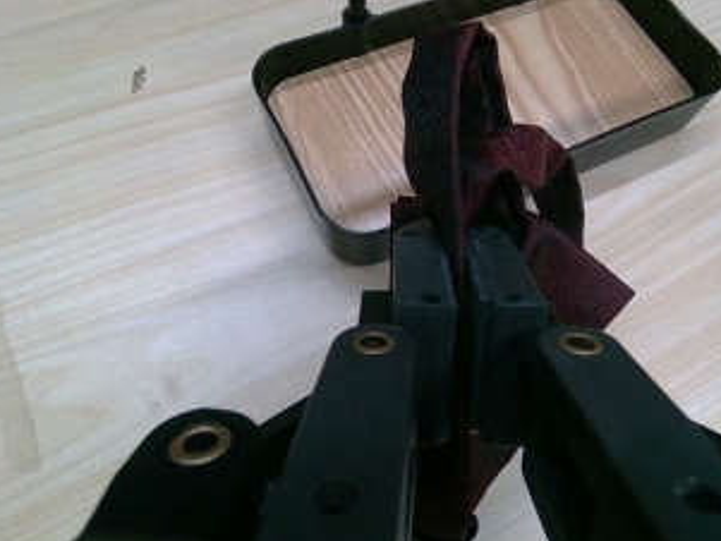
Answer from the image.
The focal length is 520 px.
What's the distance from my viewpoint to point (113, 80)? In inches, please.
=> Roughly 10 in
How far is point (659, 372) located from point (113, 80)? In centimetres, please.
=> Roughly 27 cm
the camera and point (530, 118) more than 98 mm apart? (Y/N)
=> Y
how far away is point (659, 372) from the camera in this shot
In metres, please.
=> Roughly 0.20 m
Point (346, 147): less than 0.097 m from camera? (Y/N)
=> N
